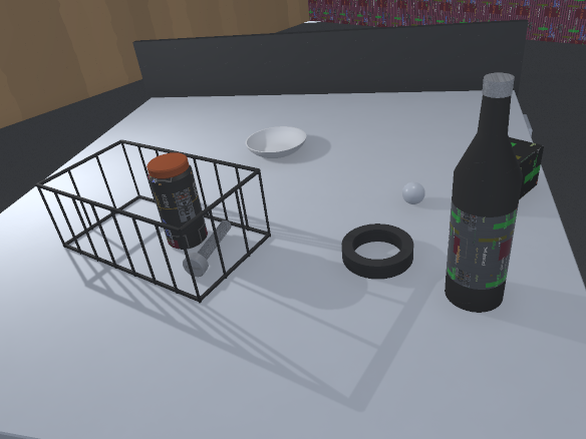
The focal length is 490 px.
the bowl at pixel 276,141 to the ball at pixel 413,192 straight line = 41.2 centimetres
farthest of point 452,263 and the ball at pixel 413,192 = the ball at pixel 413,192
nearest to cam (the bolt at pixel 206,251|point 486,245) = point 486,245
